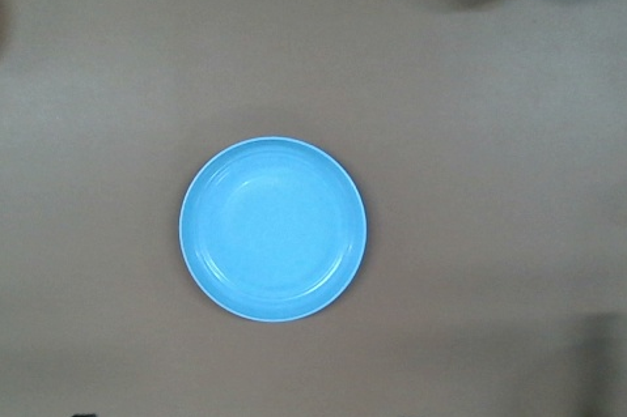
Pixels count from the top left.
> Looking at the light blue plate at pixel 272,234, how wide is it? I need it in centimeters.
20.0 cm or so.
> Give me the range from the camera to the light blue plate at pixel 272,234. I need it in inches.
22.0 in.
